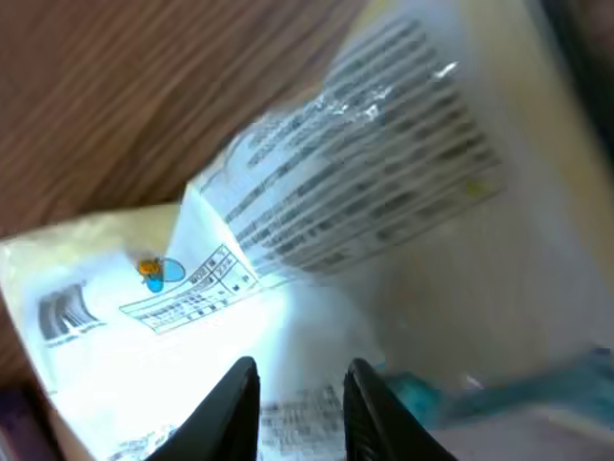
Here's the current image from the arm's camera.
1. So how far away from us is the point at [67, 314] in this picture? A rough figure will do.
Approximately 14 cm
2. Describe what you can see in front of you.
A pale, shiny plastic package or bag with printed text and a small table lies on a brown wood-grain surface. Two dark gripper fingers show at the bottom edge, and a blurry teal object is at the lower right. Much of the view is out of focus, with a bright patch in the middle of the package.
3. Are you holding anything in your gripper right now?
Nothing clearly held
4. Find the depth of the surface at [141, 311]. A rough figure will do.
Approximately 14 cm
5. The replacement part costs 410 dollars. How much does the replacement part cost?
410 dollars
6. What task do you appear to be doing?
Possibly handling a plastic package
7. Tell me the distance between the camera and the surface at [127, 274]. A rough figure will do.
Approximately 13 cm
